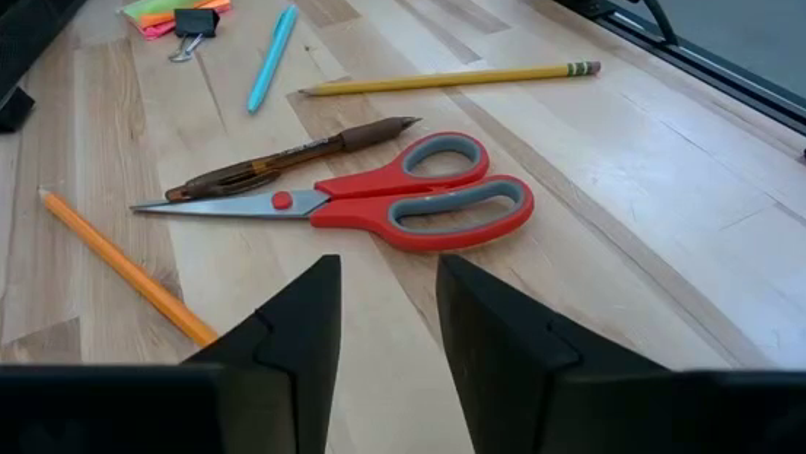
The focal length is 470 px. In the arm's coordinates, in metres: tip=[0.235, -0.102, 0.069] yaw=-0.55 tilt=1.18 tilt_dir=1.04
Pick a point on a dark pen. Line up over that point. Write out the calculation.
Dark pen: at (295, 159)
Going straight down, the gripper lands at: (394, 427)
Error right in the picture ≈ -0.044 m
Error up in the picture ≈ 0.137 m
Picture right, in the arm's axes = (cos(yaw), sin(yaw)) = (cos(-0.55), sin(-0.55)) = (0.853, -0.523)
Picture up, in the arm's axes = (-sin(yaw), cos(yaw)) = (0.523, 0.853)
Move = error right × picture right + error up × picture up = -0.044 × (0.853, -0.523) + 0.137 × (0.523, 0.853) = (0.034, 0.140) m
Goal = tip + move = (0.235, -0.102) + (0.034, 0.140) = (0.269, 0.038) m
Distance to move = √(0.034² + 0.140²) = 0.144 m
Lined up to begin with (within 0.02 m)? 0.144 ≥ 0.02, so no
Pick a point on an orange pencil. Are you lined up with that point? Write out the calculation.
Orange pencil: at (128, 267)
Going straight down, the gripper lands at: (394, 427)
Error right in the picture ≈ -0.116 m
Error up in the picture ≈ 0.069 m
Picture right, in the arm's axes = (cos(yaw), sin(yaw)) = (cos(-0.55), sin(-0.55)) = (0.853, -0.523)
Picture up, in the arm's axes = (-sin(yaw), cos(yaw)) = (0.523, 0.853)
Move = error right × picture right + error up × picture up = -0.116 × (0.853, -0.523) + 0.069 × (0.523, 0.853) = (-0.063, 0.120) m
Goal = tip + move = (0.235, -0.102) + (-0.063, 0.120) = (0.172, 0.018) m
Distance to move = √((-0.063)² + 0.120²) = 0.136 m
Lined up (within 0.02 m)? 0.136 ≥ 0.02, so no
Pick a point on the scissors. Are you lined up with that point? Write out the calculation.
Scissors: at (360, 199)
Going straight down, the gripper lands at: (394, 427)
Error right in the picture ≈ -0.009 m
Error up in the picture ≈ 0.102 m
Picture right, in the arm's axes = (cos(yaw), sin(yaw)) = (cos(-0.55), sin(-0.55)) = (0.853, -0.523)
Picture up, in the arm's axes = (-sin(yaw), cos(yaw)) = (0.523, 0.853)
Move = error right × picture right + error up × picture up = -0.009 × (0.853, -0.523) + 0.102 × (0.523, 0.853) = (0.046, 0.092) m
Goal = tip + move = (0.235, -0.102) + (0.046, 0.092) = (0.281, -0.010) m
Distance to move = √(0.046² + 0.092²) = 0.103 m
Lined up (within 0.02 m)? 0.103 ≥ 0.02, so no
